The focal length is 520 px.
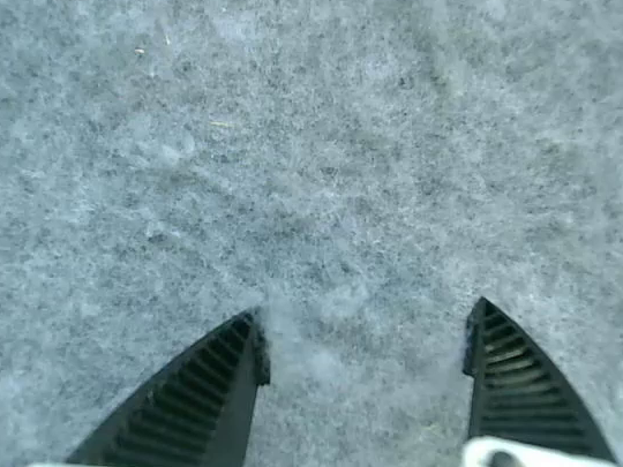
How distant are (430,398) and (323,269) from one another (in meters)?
0.04

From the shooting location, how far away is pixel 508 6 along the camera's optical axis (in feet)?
0.45

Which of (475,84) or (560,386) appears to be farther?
(475,84)

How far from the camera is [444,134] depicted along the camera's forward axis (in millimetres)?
134

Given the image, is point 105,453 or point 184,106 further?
point 184,106

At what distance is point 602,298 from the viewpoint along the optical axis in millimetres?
133

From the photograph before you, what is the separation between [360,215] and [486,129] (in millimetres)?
39

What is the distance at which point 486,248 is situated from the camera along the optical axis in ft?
0.43

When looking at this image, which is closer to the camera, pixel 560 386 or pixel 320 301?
pixel 560 386

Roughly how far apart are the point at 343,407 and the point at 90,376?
64 mm

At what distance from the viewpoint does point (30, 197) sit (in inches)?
5.19

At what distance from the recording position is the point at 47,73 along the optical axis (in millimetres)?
134

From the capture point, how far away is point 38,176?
0.13 m

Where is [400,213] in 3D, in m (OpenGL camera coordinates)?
(0.023, 0.005, -0.133)

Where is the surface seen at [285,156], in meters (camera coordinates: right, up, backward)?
(-0.007, 0.020, -0.133)

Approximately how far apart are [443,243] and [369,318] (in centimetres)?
2.7

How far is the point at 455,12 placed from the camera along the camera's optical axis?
0.14 meters

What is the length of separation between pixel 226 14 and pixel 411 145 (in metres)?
0.06

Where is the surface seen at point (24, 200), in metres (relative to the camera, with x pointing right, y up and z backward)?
(-0.073, 0.009, -0.132)

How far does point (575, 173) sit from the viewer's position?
135mm

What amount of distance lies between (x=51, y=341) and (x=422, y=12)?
0.13 m
